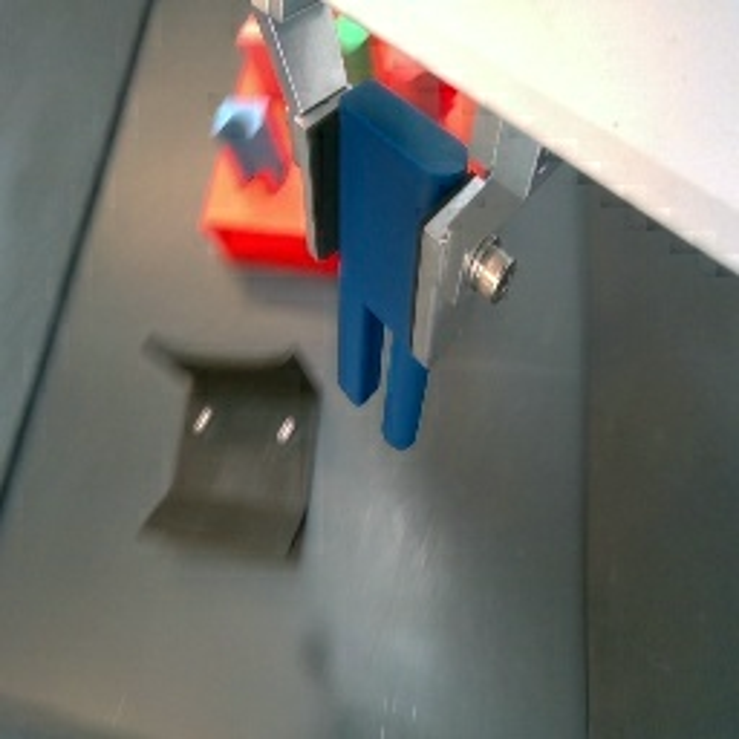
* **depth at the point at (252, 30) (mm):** 365
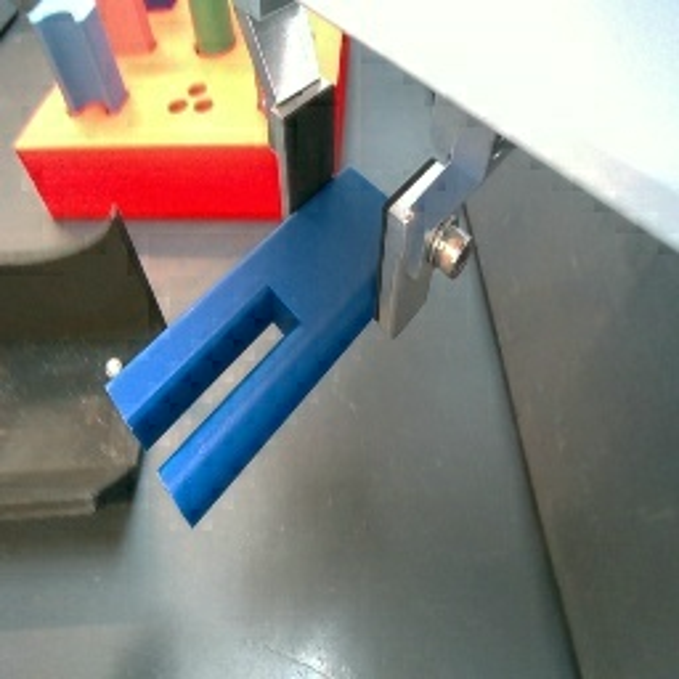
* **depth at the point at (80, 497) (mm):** 180
